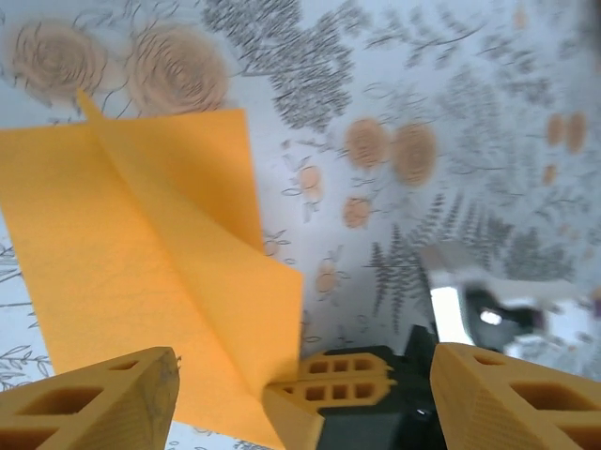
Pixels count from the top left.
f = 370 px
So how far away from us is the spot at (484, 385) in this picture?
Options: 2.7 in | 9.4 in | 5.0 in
2.7 in
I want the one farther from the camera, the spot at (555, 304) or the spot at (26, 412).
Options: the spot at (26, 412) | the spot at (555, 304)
the spot at (555, 304)
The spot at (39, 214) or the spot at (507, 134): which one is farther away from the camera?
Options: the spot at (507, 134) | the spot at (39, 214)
the spot at (507, 134)
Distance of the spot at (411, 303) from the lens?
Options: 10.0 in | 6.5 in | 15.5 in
10.0 in
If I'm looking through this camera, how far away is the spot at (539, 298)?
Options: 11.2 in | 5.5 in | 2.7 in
5.5 in
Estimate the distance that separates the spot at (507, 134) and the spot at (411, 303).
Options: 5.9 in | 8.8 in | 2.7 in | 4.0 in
5.9 in
